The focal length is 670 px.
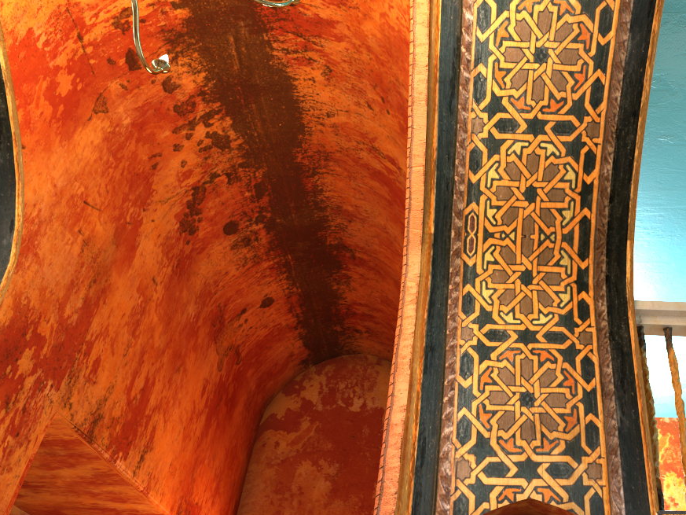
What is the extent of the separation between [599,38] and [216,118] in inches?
120

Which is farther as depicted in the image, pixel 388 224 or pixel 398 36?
pixel 388 224

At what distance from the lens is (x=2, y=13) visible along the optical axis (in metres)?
3.77

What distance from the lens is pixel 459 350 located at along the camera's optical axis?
3249mm

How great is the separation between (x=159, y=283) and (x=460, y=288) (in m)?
2.77

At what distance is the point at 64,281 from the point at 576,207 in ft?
9.63

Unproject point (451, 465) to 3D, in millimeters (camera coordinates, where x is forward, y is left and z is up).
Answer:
(2892, -484, -918)

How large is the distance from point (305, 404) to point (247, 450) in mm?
819

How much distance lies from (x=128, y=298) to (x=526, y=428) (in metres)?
3.11

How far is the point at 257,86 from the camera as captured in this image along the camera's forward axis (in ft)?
17.4

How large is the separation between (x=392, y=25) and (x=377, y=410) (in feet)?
15.8

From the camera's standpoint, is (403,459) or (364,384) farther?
(364,384)

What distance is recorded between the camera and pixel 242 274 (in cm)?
657

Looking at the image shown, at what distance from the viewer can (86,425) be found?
4551 mm

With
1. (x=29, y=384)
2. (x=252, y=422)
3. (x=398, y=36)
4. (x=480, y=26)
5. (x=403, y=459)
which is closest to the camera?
(x=403, y=459)

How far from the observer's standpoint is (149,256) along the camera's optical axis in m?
5.28

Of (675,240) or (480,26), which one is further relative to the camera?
(675,240)

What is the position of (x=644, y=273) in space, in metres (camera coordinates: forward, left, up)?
(5.17, -2.47, -0.12)

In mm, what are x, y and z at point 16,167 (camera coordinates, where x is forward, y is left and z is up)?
(3941, 1631, 448)

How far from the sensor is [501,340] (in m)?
3.25

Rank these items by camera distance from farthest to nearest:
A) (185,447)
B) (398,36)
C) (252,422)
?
(252,422) → (185,447) → (398,36)

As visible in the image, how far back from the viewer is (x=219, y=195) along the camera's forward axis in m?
5.83

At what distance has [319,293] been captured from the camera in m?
7.35
